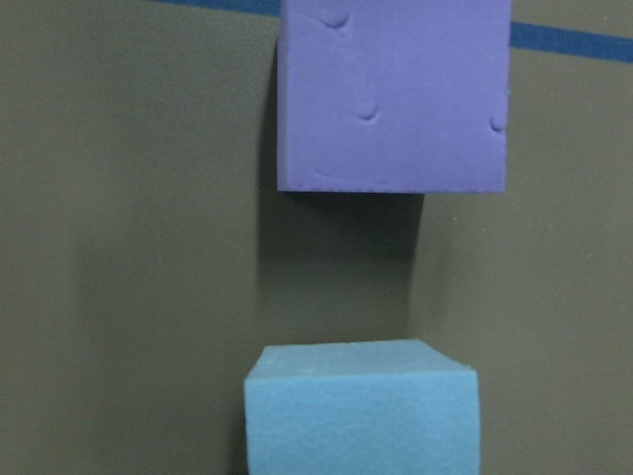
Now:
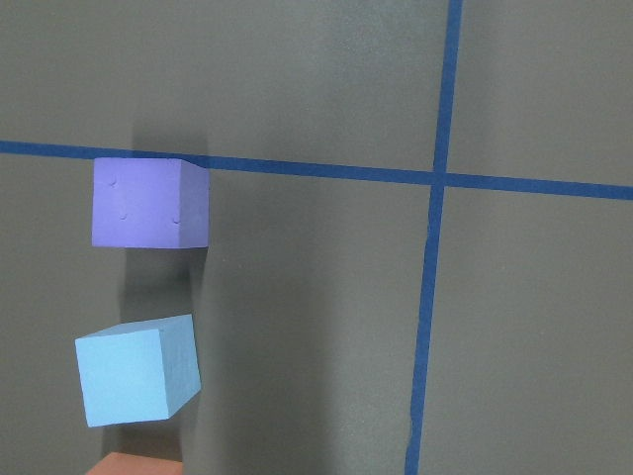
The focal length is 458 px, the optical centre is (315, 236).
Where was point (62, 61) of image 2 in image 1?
out of view
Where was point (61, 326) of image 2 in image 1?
[117, 367]
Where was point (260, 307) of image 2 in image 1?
[518, 303]
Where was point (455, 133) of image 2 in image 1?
out of view
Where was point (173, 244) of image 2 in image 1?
[493, 183]
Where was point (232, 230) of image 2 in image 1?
hidden
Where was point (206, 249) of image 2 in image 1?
[421, 200]
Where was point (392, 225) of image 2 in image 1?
out of view
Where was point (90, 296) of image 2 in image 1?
[180, 302]
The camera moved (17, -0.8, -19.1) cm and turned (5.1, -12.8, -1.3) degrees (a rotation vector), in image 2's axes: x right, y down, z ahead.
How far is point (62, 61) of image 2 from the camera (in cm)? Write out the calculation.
Match in image 1: out of view, so can't triangulate
Depth ≈ 37.4 cm
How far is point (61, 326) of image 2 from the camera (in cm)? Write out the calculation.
Match in image 1: (117, 367)
Lens distortion: small
Corrected for the turn = (117, 367) rotated by (-5.1, 12.8, 1.3) degrees = (223, 399)
Parallax in x = 223 − 61 = 162 px
Pixels from centre = 223 − 315 = -92 px
Depth = (focal length × move right − pixels from centre × move ahead) ÷ parallax = (458 × 17 − (-92) × (-19.1)) ÷ 162 = (7786 − 1757.2) ÷ 162 = 6028.8 ÷ 162 = 37.2 cm
